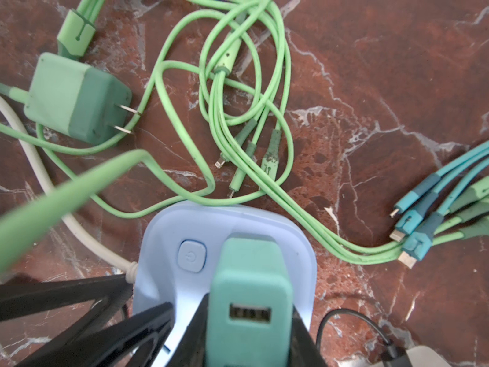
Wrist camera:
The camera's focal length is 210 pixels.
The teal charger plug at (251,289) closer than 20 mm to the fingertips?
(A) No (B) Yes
A
